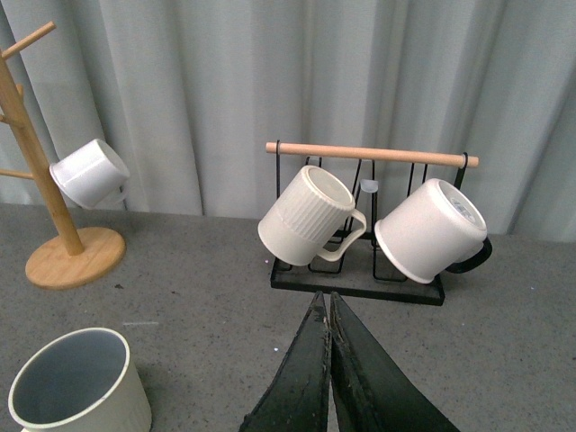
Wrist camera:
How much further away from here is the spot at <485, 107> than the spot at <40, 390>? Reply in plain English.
Along the optical axis, the spot at <485, 107> is offset behind the spot at <40, 390> by 23.7 centimeters.
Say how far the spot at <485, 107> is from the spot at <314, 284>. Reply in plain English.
The segment joining the spot at <485, 107> and the spot at <314, 284> has a length of 35.8 centimeters.
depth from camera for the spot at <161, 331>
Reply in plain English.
Relative to the camera, the spot at <161, 331> sits at a depth of 41.9 centimeters.
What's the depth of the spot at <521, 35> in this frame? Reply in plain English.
The estimated depth of the spot at <521, 35> from the camera is 45.6 centimeters.
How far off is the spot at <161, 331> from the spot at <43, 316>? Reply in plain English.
In the real scene, the spot at <43, 316> and the spot at <161, 331> are separated by 15.4 centimeters, point to point.
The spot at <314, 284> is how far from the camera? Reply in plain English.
The spot at <314, 284> is at a depth of 47.0 centimeters.
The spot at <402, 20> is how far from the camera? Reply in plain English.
Along the camera's viewing axis, the spot at <402, 20> is 46.1 centimeters out.
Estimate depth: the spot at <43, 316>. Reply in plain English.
Relative to the camera, the spot at <43, 316> sits at a depth of 43.8 centimeters.
